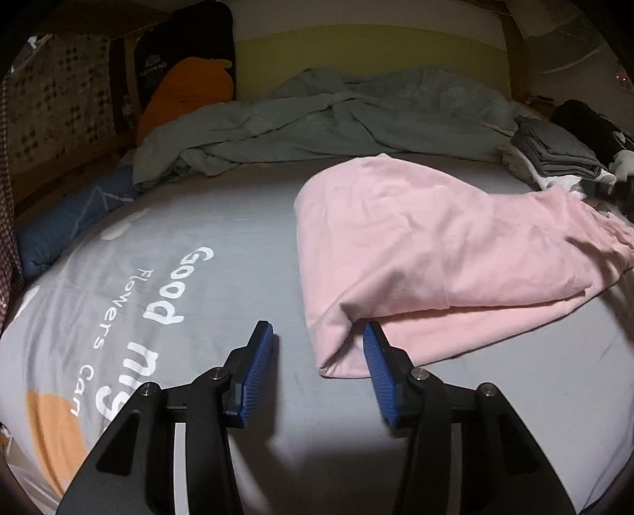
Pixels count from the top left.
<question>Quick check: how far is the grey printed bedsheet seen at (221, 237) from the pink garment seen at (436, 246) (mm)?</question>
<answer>196 millimeters</answer>
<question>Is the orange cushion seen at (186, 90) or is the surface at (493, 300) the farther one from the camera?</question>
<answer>the orange cushion seen at (186, 90)</answer>
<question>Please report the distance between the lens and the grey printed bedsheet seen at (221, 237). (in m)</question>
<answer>0.232 meters</answer>
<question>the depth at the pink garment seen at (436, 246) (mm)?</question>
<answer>118 millimeters</answer>
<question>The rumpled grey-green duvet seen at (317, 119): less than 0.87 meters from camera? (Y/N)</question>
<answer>Y</answer>
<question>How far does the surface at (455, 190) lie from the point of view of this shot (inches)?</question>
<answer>5.9 inches</answer>
